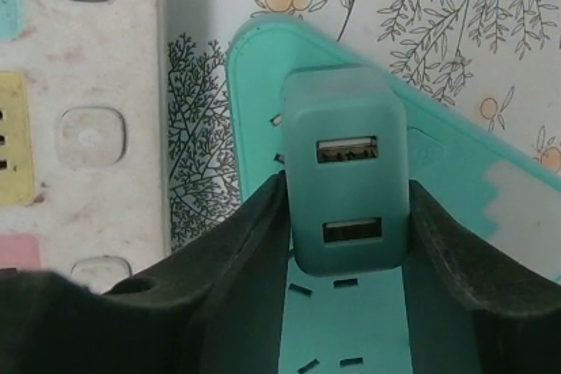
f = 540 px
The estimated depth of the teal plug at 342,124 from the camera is 11.2 centimeters.
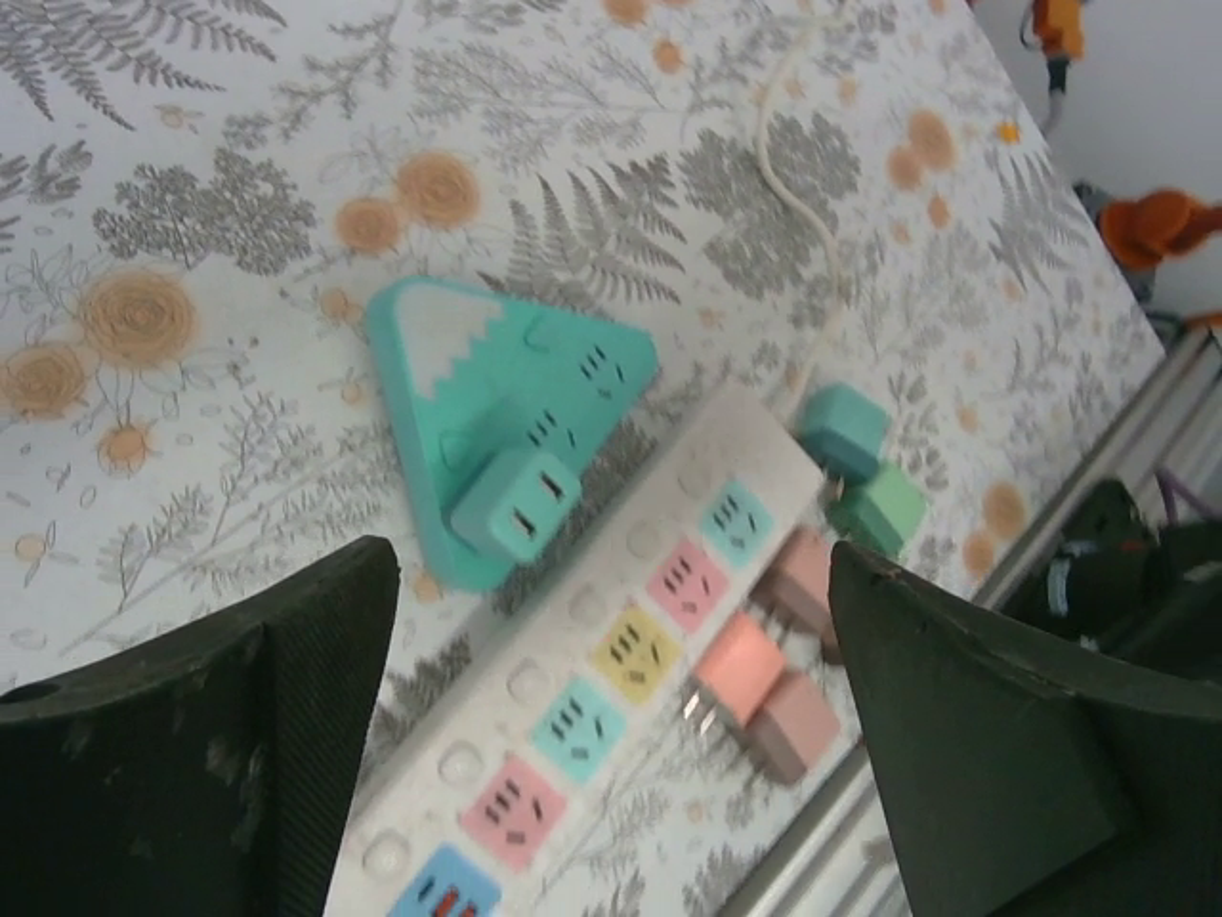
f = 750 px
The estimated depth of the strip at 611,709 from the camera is 33.2 centimeters.
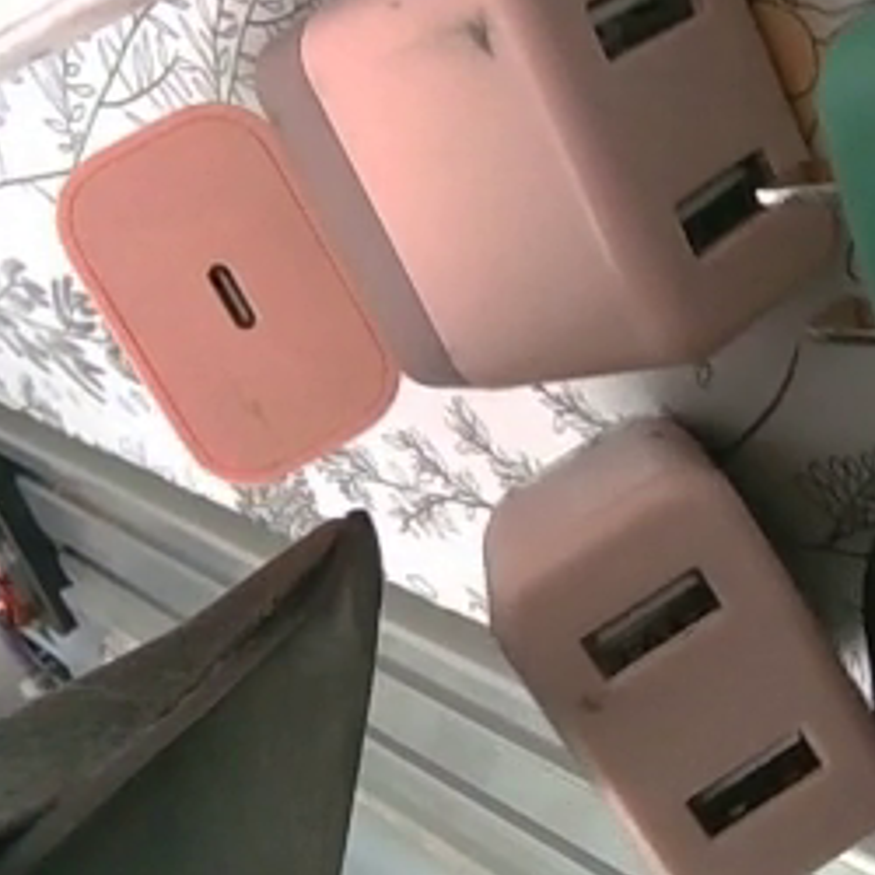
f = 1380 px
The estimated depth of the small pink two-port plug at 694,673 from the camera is 13.0 centimeters.
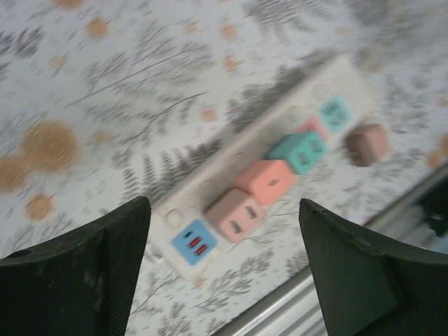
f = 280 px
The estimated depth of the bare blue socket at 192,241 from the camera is 26.3 centimeters.
